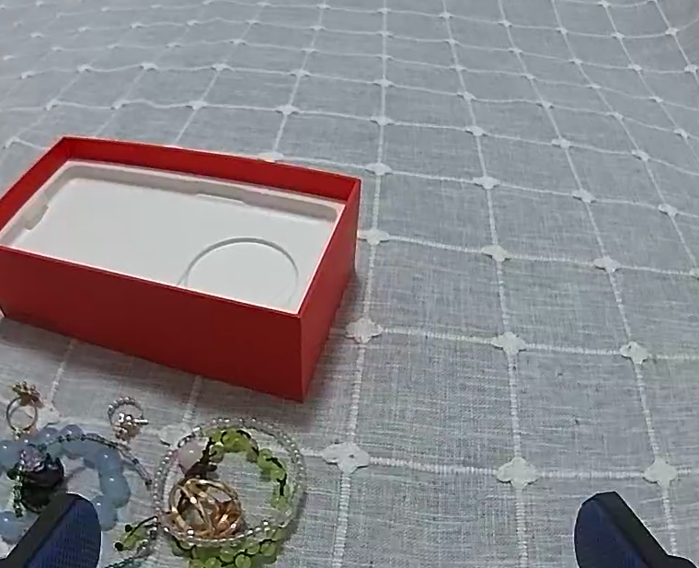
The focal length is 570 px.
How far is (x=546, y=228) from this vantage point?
33.8 cm

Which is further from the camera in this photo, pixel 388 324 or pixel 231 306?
pixel 388 324

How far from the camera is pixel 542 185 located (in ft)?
1.214

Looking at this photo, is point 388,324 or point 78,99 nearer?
point 388,324

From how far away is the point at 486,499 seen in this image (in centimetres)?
21.0

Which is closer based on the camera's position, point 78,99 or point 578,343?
point 578,343

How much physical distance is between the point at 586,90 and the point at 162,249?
43.3cm

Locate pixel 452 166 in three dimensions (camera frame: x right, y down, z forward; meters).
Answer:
(0.071, -0.082, 0.381)

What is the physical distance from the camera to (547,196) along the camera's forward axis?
14.21 inches

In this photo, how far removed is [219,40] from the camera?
1.744 ft

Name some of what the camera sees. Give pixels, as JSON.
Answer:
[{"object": "green bead bracelet", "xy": [228, 557]}]

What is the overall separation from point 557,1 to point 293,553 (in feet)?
2.266

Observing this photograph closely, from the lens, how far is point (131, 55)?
1.659 ft

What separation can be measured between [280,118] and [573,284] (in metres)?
0.245

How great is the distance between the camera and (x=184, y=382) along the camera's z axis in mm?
248

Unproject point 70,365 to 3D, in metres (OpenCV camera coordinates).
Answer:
(-0.136, 0.038, 0.250)

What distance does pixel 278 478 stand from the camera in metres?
0.210

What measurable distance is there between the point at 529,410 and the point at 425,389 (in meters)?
0.049
